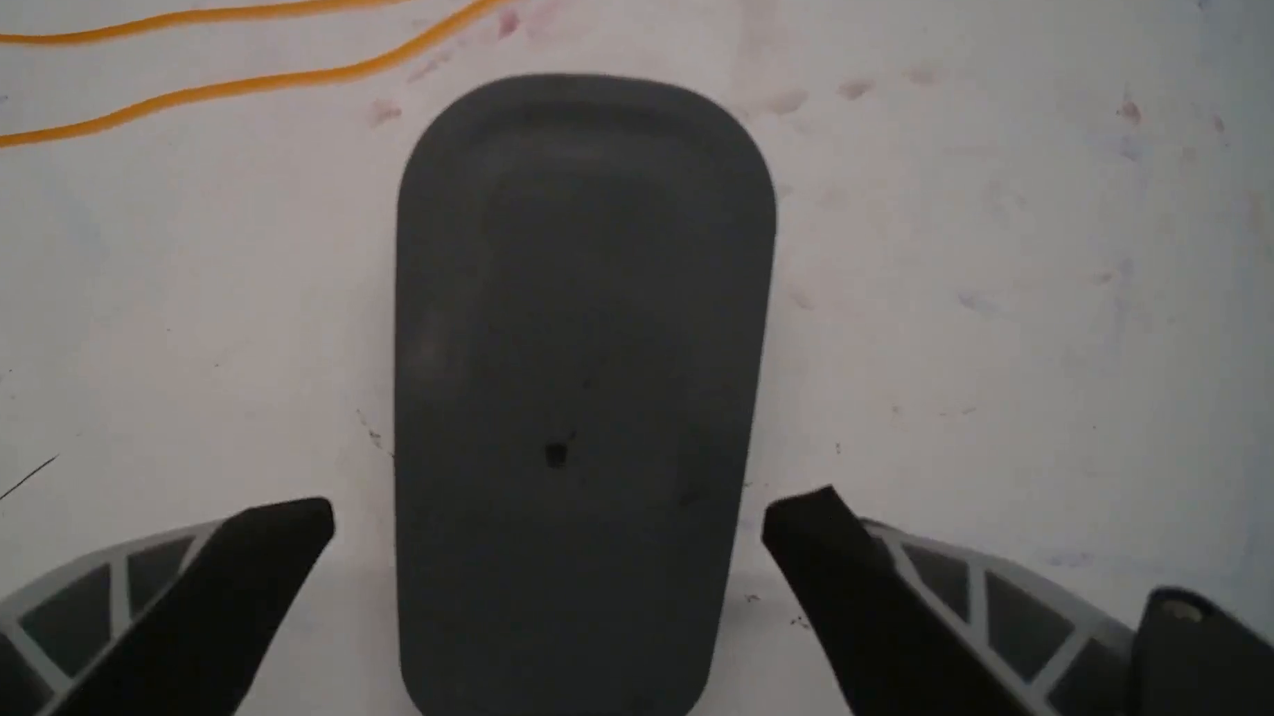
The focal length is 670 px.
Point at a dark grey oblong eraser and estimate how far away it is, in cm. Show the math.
Position in the image: (580, 415)
Endpoints: (393, 409), (752, 422)
Span in pixels = sqrt((752 - 393)^2 + (422 - 409)^2) = 359 px
True span ≈ 5.8 cm
Distance = focal length * true span / span in pixels = 670 * 5.8 / 359 = 10.8 cm
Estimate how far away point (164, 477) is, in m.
0.134
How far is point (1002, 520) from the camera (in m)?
0.140
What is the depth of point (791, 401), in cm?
13.2
